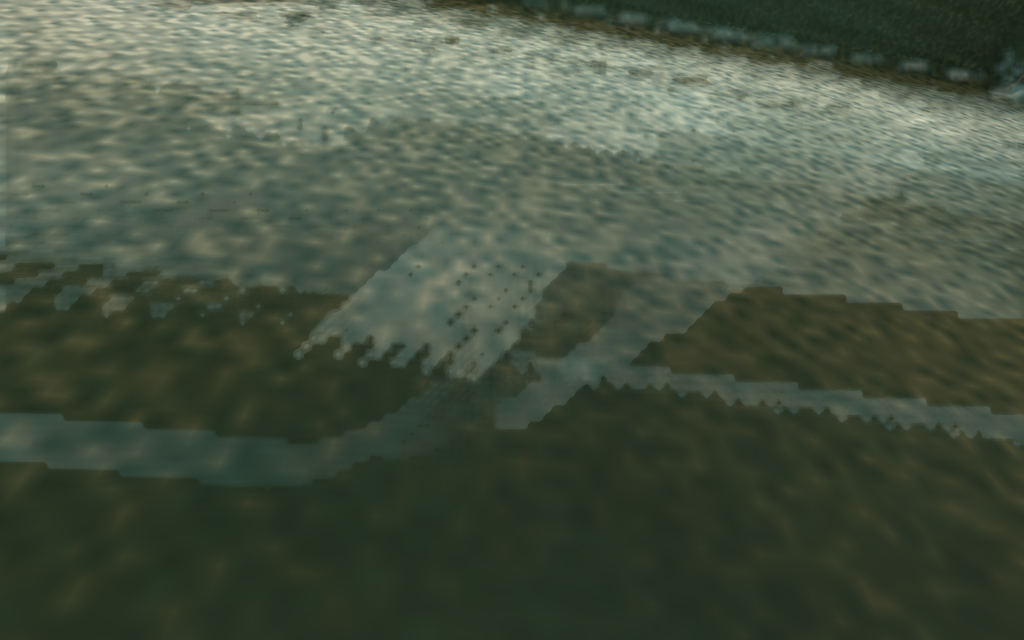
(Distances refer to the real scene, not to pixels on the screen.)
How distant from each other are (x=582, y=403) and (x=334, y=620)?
131 millimetres

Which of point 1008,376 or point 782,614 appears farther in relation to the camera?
point 1008,376

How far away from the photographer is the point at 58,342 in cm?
24.2

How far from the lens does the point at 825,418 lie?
276mm

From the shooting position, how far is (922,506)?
244 mm

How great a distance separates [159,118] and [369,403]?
0.310 m

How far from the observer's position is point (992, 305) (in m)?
0.382

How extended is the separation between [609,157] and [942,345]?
10.43 inches

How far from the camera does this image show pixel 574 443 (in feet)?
0.794

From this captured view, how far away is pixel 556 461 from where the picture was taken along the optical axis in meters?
0.233

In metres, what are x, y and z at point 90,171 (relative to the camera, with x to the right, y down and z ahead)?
(-0.251, -0.088, 0.346)

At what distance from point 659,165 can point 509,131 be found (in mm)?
128

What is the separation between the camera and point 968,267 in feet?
1.377

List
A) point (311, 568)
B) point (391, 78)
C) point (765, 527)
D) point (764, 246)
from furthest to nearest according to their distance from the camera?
point (391, 78), point (764, 246), point (765, 527), point (311, 568)

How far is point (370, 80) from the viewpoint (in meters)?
0.530

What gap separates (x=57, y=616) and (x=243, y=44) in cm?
53.6

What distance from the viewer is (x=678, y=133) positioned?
0.543 meters

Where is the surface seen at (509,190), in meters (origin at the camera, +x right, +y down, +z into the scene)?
(-0.002, -0.091, 0.406)

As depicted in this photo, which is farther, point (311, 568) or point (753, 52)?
point (753, 52)

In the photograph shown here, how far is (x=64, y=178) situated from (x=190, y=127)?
95 millimetres

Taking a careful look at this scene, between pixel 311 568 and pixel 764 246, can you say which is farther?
pixel 764 246

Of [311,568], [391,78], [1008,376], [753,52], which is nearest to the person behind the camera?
[311,568]

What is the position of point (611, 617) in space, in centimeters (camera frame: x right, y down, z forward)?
(3.2, 9.7, 18.9)
